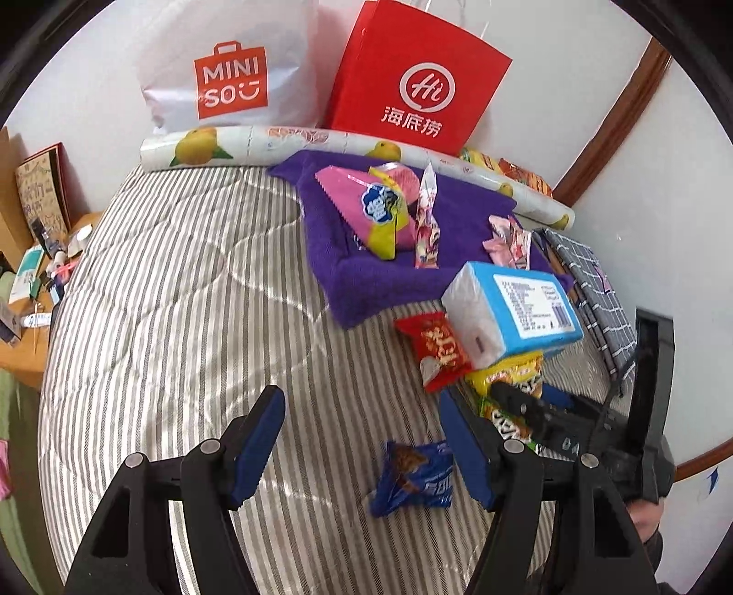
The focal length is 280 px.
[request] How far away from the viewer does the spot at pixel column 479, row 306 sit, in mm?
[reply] 219 mm
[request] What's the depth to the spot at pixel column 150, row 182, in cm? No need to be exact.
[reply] 25 cm
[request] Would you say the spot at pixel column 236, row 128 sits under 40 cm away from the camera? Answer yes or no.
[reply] Yes
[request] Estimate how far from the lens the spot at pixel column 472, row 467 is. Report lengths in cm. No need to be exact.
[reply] 8 cm
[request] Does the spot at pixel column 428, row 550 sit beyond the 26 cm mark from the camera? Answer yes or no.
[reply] No
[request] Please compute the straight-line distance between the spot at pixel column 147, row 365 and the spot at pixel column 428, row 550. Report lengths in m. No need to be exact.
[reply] 0.24 m
